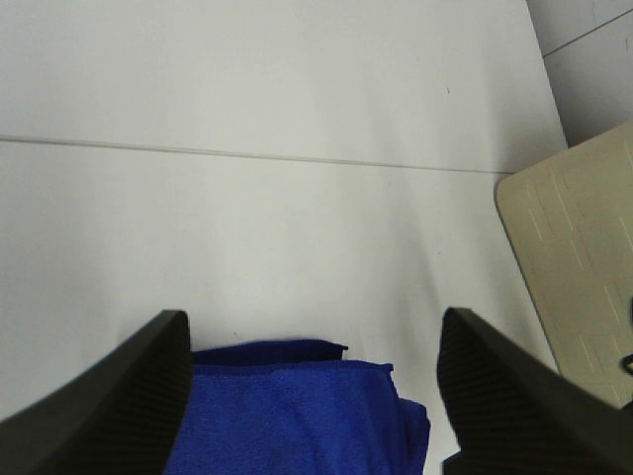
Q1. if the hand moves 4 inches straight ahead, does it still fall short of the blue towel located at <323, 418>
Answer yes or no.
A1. yes

